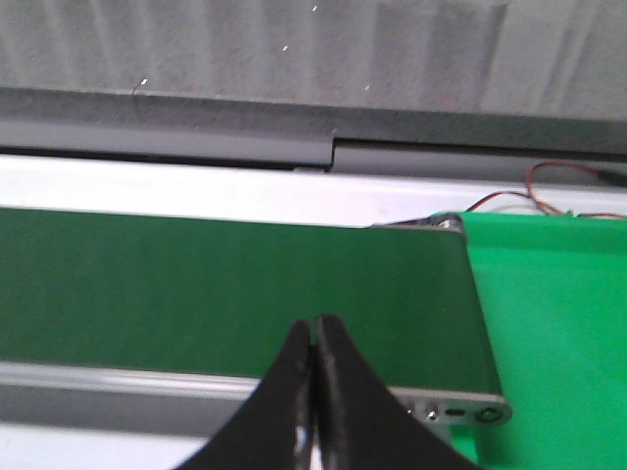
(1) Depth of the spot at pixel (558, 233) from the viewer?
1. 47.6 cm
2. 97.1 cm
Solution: 1
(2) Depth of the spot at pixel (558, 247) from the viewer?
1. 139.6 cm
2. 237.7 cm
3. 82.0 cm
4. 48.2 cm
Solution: 4
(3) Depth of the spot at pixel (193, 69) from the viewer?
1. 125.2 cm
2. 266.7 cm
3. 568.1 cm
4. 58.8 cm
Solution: 4
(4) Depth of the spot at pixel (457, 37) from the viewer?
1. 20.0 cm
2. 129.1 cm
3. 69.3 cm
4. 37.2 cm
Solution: 3
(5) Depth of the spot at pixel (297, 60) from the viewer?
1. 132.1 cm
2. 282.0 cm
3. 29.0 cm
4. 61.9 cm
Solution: 4
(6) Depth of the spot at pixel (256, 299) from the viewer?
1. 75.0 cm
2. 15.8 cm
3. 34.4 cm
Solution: 3
